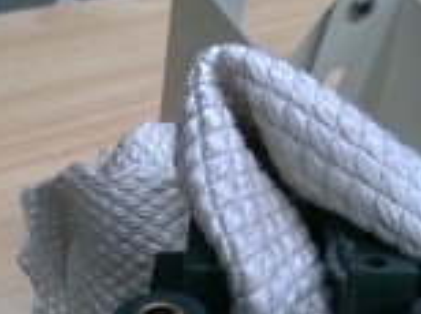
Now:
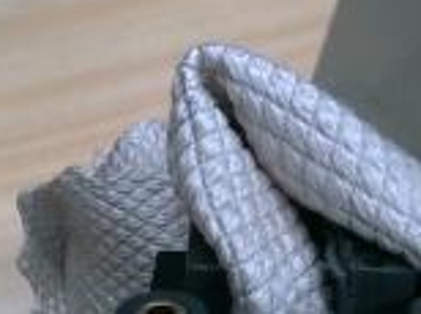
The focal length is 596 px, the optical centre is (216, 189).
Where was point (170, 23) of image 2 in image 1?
[111, 47]
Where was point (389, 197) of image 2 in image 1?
moved
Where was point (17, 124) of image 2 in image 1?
out of view
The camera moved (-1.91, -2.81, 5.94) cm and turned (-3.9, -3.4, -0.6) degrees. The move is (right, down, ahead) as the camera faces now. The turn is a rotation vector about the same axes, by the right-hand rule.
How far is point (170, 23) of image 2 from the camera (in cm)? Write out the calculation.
Match in image 1: (111, 47)
Lens distortion: small
Without the rotation = (111, 47) rotated by (3.9, 3.4, 0.6) degrees = (147, 4)
Parallax in x = 147 − 170 = -23 px
Pixels from centre = 147 − 216 = -69 px
Depth = (focal length × move right − pixels from centre × move ahead) / parallax = (596 × (-1.91) − (-69) × 5.94) / (-23) = (-1138.36 − (-409.86)) / (-23) = -728.5 / (-23) = 31.7 cm
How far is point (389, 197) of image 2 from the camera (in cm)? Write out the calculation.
Match in image 1: it moved, so can't triangulate
Estimated depth ≈ 8.3 cm
